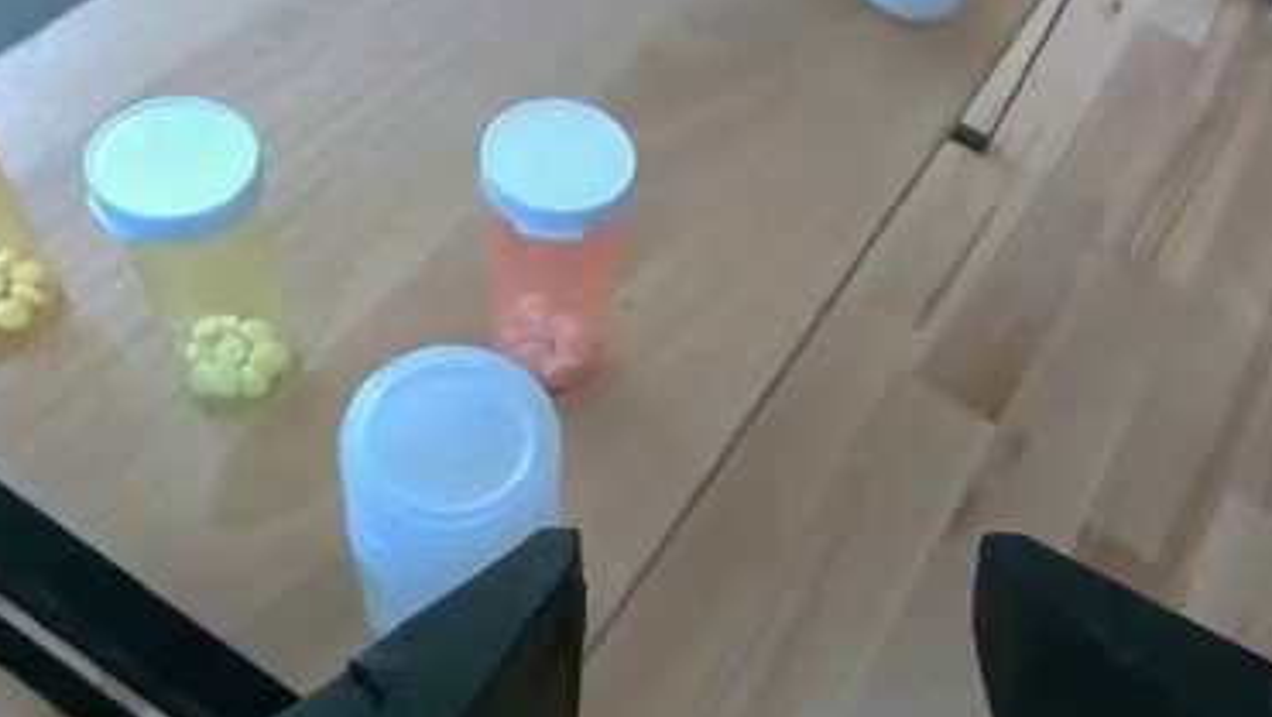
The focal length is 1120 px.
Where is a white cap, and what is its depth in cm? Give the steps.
Location: (560, 159)
Edge pixels: (481, 169), (632, 169)
Size in the image = 632 − 481 = 151 px
Physical size ≈ 2.5 cm
Depth = focal length × physical size / size in the image = 1120 × 2.5 / 151 = 18.5 cm
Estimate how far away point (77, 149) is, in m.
0.249
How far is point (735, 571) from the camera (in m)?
0.380
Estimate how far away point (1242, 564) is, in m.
0.414
